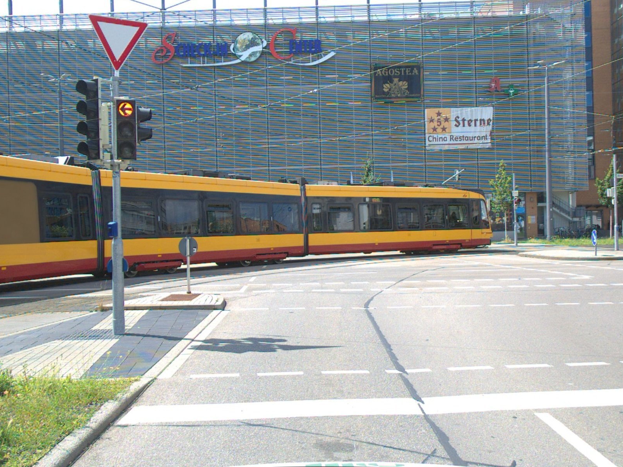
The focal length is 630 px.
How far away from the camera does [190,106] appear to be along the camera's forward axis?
65.1m

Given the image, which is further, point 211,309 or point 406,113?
point 406,113

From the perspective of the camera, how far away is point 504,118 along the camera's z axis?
64387 mm

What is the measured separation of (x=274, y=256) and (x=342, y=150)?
39.8 meters

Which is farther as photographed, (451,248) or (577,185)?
(577,185)

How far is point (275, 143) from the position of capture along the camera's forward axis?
64.9 meters

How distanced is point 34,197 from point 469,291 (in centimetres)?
1143

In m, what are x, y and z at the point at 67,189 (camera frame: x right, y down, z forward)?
(-6.94, -1.20, 18.04)

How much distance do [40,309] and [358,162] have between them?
53953 millimetres

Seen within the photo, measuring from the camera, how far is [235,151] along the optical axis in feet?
213

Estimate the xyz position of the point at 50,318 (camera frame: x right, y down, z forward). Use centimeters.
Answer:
(-440, 137, 1070)

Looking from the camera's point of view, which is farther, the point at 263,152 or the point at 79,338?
the point at 263,152

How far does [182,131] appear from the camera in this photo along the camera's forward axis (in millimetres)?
65296

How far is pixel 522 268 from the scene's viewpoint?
20.6 m

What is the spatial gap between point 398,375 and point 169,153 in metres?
61.3

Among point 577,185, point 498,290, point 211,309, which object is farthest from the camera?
point 577,185

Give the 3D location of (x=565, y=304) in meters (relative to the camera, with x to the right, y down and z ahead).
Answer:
(4.91, 1.31, 12.11)

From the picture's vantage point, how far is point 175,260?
22327 mm

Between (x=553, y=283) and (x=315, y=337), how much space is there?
9.40 meters

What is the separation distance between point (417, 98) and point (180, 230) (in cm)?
4616

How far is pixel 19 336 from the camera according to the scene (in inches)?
351

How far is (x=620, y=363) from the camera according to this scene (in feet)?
23.2

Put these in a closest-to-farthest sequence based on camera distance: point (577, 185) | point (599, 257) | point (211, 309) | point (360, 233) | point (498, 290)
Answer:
point (211, 309)
point (498, 290)
point (599, 257)
point (360, 233)
point (577, 185)
